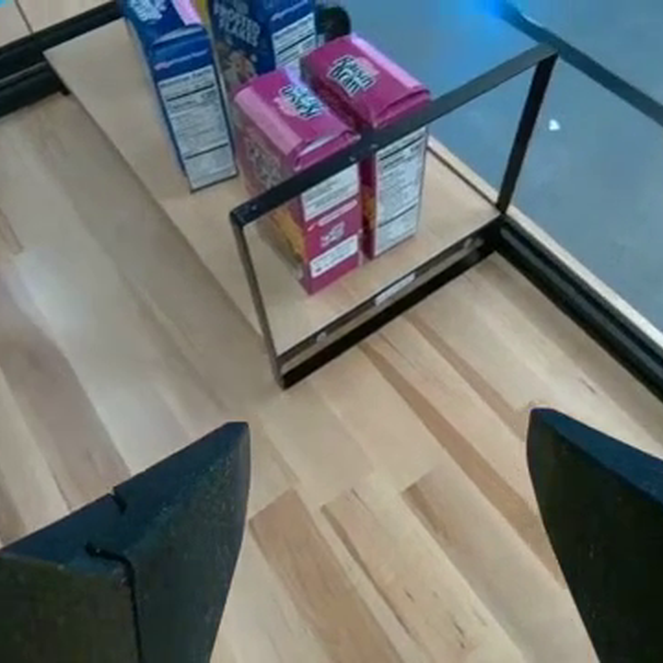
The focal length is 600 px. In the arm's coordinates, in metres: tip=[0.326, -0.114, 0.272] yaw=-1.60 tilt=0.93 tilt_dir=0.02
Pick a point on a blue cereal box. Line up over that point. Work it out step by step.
Blue cereal box: pixel (181, 102)
Going straight down, the gripper lands at: (380, 622)
Gap right in the image ≈ -0.122 m
Gap up in the image ≈ 0.293 m
Image right, in the arm's axes = (cos(yaw), sin(yaw)) = (cos(-1.60), sin(-1.60)) = (-0.029, -1.000)
Image up, in the arm's axes = (-sin(yaw), cos(yaw)) = (1.000, -0.029)
Move = gap right × image right + gap up × image up = -0.122 × (-0.029, -1.000) + 0.293 × (1.000, -0.029) = (0.297, 0.114) m
New position = tip + move = (0.326, -0.114) + (0.297, 0.114) = (0.623, 0.000) m
Length of the move = √(0.297² + 0.114²) = 0.318 m
Lined up already (within 0.02 m)? 0.318 ≥ 0.02, so no
